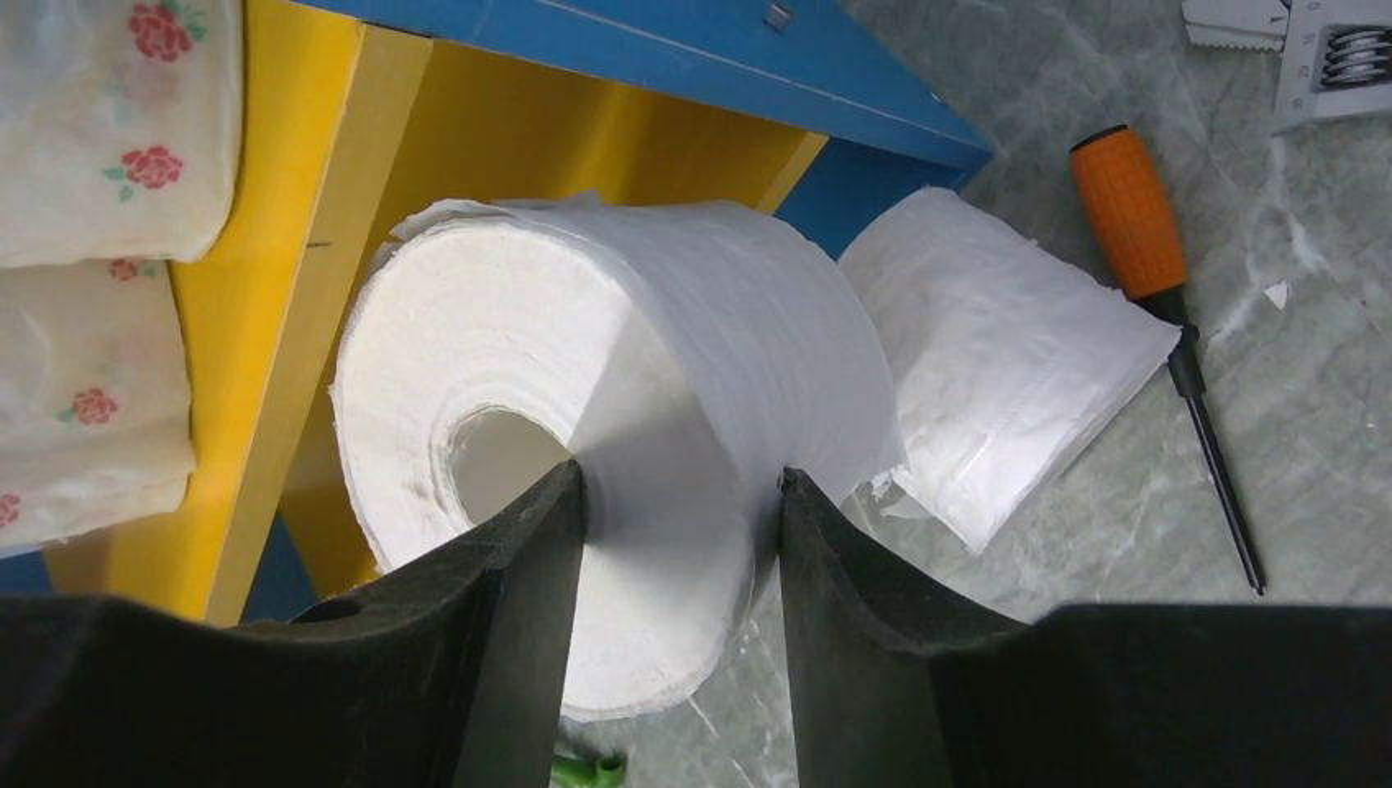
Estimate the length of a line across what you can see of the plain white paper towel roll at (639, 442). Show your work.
Real span ~ 10.3 cm
Edges: (401, 227), (771, 562)
Span in pixels = sqrt((771 - 401)**2 + (562 - 227)**2) = 499 px
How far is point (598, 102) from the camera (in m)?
0.262
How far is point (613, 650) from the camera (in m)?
0.149
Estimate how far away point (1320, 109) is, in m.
0.232
